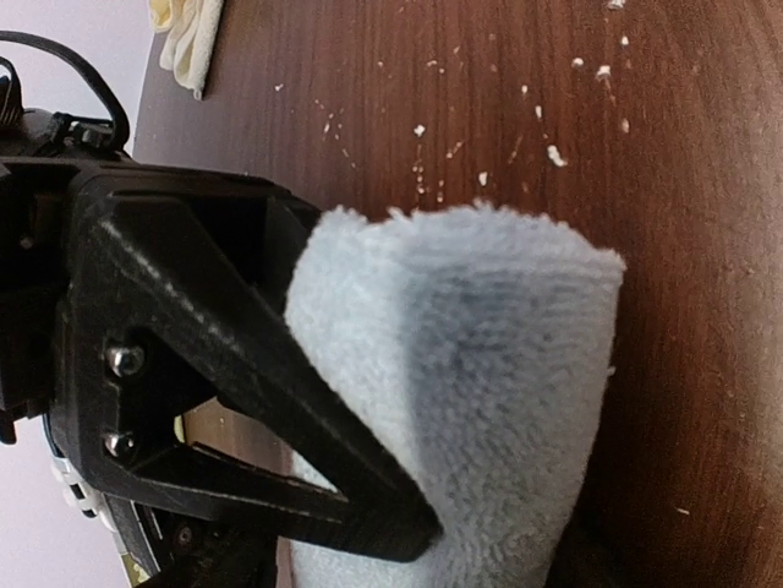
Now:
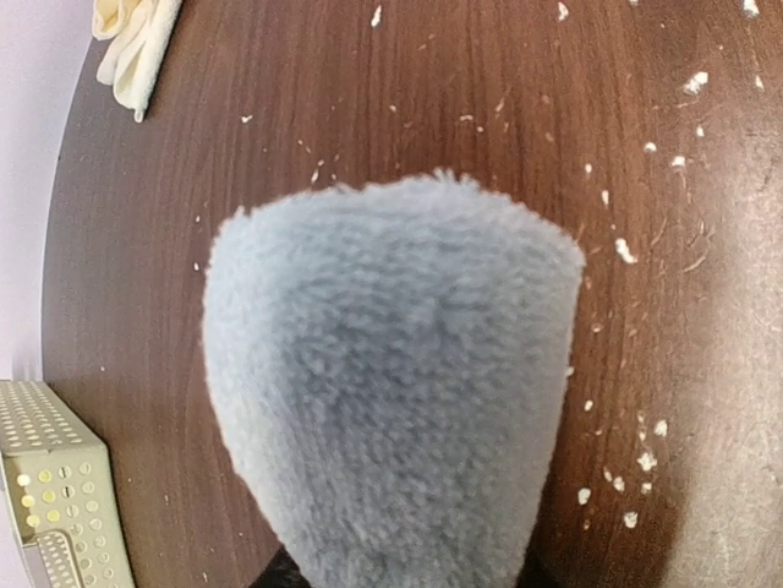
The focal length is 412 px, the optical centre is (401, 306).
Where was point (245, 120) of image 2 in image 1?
[277, 88]
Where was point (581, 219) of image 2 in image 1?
[518, 133]
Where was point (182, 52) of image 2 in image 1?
[229, 35]
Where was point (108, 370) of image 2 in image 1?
hidden
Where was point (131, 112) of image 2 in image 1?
[191, 91]
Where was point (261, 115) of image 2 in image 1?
[289, 83]
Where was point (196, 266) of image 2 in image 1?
hidden
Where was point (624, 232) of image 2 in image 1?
[554, 139]
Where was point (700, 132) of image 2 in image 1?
[623, 42]
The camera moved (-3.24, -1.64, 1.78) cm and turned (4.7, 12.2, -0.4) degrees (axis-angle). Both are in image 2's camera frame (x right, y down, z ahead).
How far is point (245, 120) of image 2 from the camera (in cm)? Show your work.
Same point in image 1: (277, 88)
Lens distortion: too large to triangulate
Depth ≈ 15.1 cm
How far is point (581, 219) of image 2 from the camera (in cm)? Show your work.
Same point in image 1: (518, 133)
Lens distortion: too large to triangulate
Depth ≈ 8.7 cm
